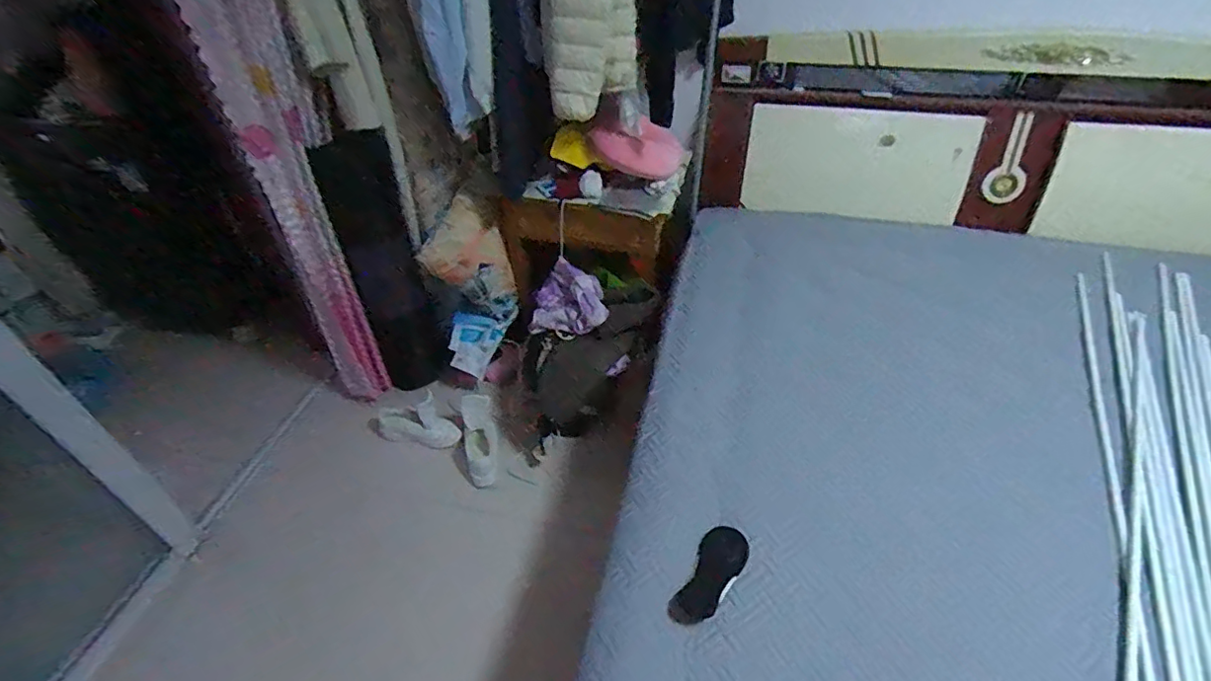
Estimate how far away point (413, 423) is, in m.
1.780
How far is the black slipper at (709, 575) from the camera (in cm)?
97.6
